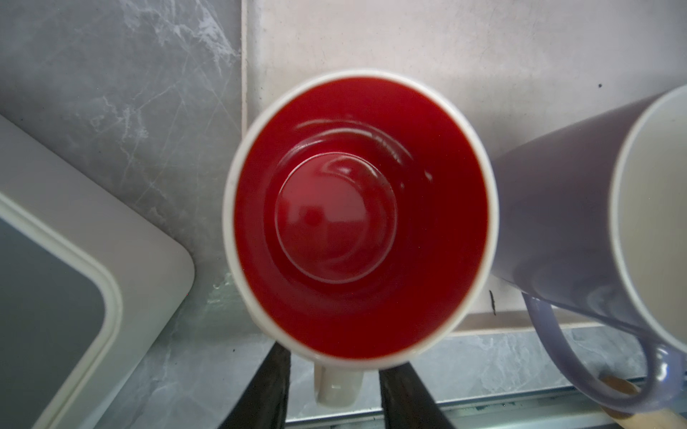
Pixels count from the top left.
From where the picture was taken, the spot at (603, 208) is about 0.077 metres away.
Seen from the camera, of the spot at (620, 153) and the spot at (567, 16) the further one is the spot at (567, 16).
The spot at (541, 61) has a depth from the camera of 0.171 metres.
The distance from the camera to the spot at (536, 180) comes out to 0.105 metres.
